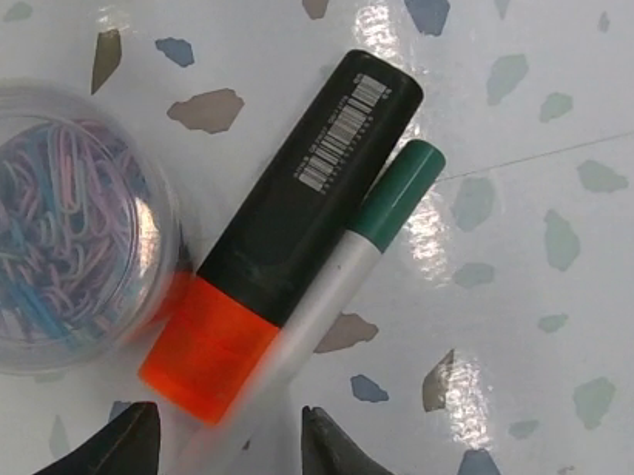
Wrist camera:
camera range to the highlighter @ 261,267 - 16cm
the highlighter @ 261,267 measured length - 10cm
